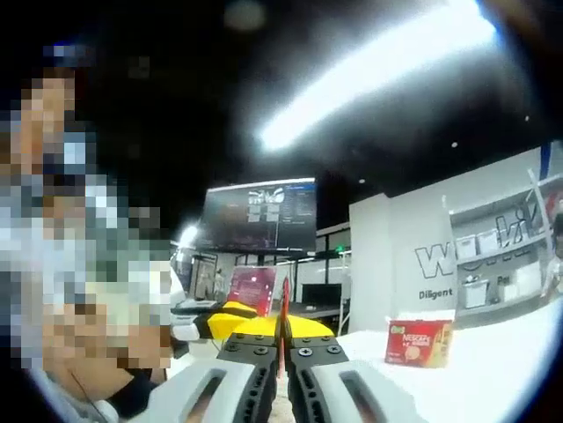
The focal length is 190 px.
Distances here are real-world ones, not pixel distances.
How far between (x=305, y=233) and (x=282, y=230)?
0.325ft

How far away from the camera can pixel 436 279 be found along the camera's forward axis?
1872mm

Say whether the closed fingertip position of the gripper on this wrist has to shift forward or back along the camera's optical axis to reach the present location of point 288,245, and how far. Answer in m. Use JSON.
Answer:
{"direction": "forward", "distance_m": 0.637}

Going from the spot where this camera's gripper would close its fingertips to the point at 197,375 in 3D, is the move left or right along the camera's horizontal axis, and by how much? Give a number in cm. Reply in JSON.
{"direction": "left", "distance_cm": 4.1}

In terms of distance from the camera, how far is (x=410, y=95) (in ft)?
3.997

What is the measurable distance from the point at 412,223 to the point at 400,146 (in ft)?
3.963

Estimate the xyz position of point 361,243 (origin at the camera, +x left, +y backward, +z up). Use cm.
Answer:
(-128.2, -282.8, -24.9)

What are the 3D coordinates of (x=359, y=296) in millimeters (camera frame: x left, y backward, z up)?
(-1186, -2588, -1057)

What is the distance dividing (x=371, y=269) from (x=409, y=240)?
75.9 centimetres

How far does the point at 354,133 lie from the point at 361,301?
2.368 m

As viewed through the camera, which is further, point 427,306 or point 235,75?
point 427,306

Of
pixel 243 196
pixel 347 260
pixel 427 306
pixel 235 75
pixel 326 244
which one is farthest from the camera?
pixel 326 244

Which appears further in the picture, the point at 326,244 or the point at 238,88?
the point at 326,244

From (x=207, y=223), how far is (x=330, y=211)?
2.954 meters

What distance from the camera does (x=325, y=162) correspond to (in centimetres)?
239.8

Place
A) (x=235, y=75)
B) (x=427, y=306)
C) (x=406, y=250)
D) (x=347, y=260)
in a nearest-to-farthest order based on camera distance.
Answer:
(x=235, y=75), (x=427, y=306), (x=406, y=250), (x=347, y=260)

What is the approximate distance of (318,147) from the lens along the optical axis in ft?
7.154

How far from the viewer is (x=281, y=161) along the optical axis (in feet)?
8.119

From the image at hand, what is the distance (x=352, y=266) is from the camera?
284.9cm

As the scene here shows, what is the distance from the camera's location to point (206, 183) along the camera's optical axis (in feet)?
9.850

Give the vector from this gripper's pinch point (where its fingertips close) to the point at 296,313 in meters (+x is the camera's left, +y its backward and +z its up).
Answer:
(-0.155, -2.056, -1.016)

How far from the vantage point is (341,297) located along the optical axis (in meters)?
2.543

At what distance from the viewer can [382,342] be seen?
73.2cm

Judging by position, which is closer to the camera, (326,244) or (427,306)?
(427,306)

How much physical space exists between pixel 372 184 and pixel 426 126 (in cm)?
132.2

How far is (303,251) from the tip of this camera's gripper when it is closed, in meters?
0.617

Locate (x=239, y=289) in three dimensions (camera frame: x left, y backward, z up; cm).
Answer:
(21.0, -86.1, -29.8)
